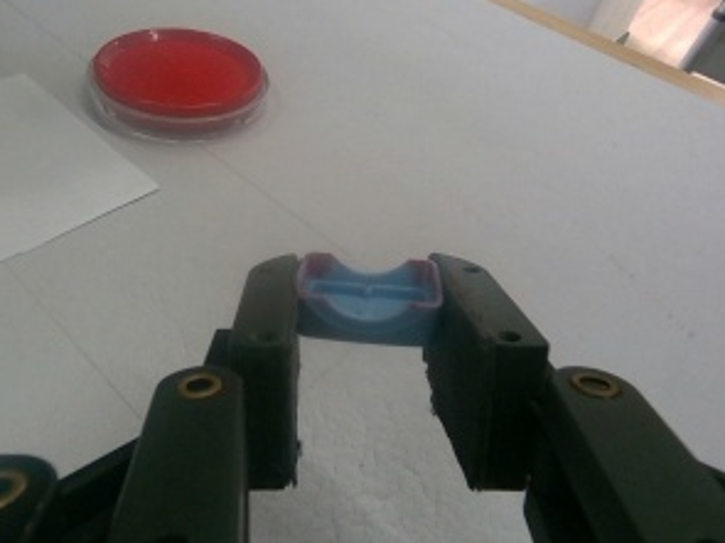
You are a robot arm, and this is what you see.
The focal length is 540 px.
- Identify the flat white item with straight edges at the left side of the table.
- A sheet of paper
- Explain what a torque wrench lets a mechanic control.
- It lets a mechanic control how tightly a bolt or nut is turned.
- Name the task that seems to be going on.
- Moving a small held part over a table
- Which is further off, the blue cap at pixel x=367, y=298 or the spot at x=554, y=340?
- The spot at x=554, y=340
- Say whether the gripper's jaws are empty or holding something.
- The gripper's jaws are holding a small object.
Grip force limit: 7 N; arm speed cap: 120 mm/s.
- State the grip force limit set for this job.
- The grip force limit is 7 N.
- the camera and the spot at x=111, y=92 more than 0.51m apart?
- No
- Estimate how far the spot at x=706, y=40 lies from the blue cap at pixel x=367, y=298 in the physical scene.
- 1.717m
